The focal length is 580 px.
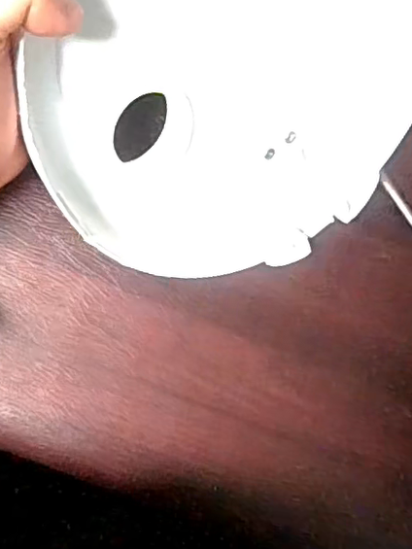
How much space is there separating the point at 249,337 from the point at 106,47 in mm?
172

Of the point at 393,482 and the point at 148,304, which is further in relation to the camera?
the point at 393,482

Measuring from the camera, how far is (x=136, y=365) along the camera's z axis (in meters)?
0.318

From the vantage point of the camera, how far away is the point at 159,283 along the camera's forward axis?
321 millimetres

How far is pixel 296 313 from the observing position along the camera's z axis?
0.338m

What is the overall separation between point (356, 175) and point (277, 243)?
2.11 inches

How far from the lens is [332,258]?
1.125ft

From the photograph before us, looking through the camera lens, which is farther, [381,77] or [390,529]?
[390,529]

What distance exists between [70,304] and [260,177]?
4.69 inches

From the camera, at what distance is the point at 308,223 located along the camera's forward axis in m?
0.327

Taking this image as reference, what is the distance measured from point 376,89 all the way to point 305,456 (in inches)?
7.88

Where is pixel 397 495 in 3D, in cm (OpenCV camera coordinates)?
(10.7, 12.7, 35.6)

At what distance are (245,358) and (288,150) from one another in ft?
0.370

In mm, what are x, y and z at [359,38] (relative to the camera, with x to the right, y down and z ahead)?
(68, -108, 290)

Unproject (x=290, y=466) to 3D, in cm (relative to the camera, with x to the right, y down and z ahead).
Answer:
(4.6, 11.0, 34.4)

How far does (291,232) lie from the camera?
1.064 ft

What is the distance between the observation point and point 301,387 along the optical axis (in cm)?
34.5

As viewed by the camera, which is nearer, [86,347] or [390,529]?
[86,347]

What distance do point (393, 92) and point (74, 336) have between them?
0.663ft

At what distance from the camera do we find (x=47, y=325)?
0.306 meters

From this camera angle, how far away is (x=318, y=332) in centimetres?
34.4
